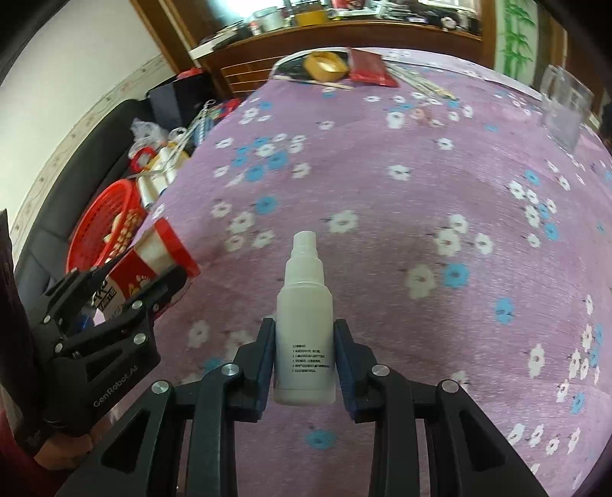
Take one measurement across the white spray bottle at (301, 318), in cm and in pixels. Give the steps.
True size ≈ 2.9 cm
Edge pixels: (274, 318), (333, 318)
Size in the image = 333 - 274 = 59 px
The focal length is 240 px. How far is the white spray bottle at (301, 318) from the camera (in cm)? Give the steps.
Depth = focal length * true size / size in the image = 240 * 2.9 / 59 = 11.8 cm
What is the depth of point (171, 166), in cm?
72.3
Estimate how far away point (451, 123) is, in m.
0.23
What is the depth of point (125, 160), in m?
0.84
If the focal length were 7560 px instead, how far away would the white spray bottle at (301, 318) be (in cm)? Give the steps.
Depth = focal length * true size / size in the image = 7560 * 2.9 / 59 = 371.6 cm
